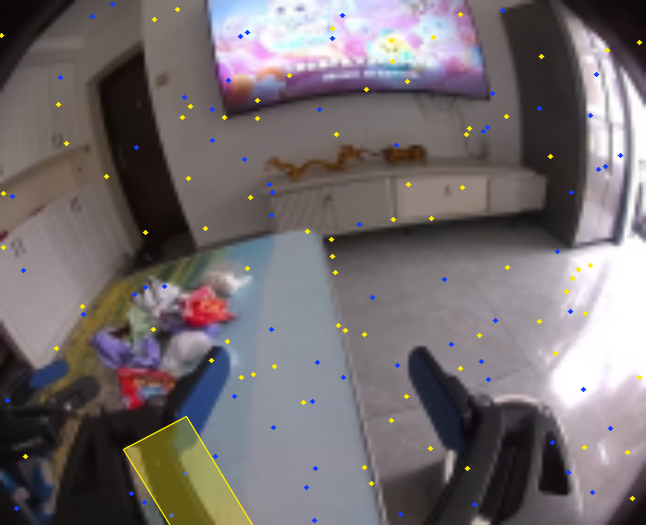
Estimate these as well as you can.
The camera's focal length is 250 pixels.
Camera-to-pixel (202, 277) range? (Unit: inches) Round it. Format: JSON {"answer_in": 16}
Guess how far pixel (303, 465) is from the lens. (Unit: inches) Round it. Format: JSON {"answer_in": 6}
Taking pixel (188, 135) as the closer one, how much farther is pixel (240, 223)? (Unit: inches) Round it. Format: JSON {"answer_in": 14}
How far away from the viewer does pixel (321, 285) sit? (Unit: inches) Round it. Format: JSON {"answer_in": 13}
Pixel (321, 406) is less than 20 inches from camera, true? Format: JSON {"answer": true}
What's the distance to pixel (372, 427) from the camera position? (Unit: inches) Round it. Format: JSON {"answer_in": 22}
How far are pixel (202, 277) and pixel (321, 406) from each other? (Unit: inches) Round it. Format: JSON {"answer_in": 13}
